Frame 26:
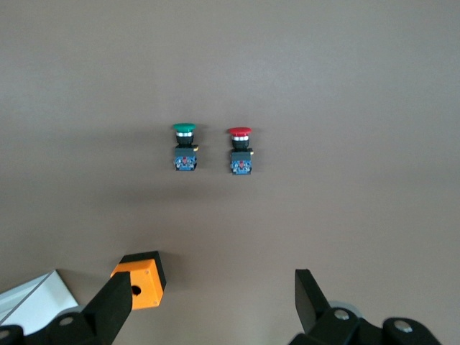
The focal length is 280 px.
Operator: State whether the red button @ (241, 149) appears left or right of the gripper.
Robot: Right.
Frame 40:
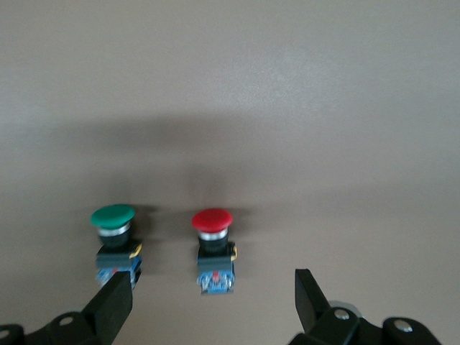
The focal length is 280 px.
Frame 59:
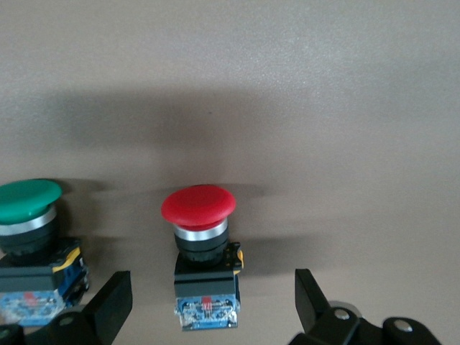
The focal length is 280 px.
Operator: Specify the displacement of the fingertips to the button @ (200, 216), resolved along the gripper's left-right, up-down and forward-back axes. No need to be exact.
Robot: Estimate: 0.01 m to the left, 0.04 m up and 0.02 m back.
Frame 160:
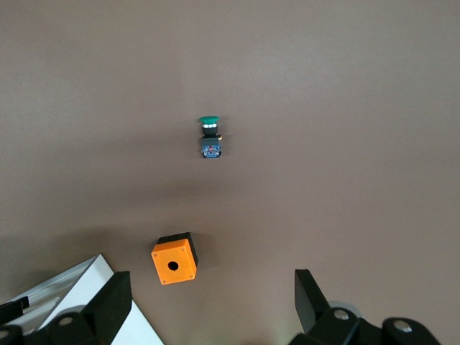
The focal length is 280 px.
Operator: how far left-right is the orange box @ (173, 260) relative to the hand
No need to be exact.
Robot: Close to 0.11 m to the left.
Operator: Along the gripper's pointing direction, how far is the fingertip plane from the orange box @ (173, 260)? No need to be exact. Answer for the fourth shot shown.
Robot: Around 0.39 m forward.
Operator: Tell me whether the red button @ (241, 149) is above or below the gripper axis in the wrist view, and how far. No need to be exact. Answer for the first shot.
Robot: The red button @ (241, 149) is 0.06 m up.
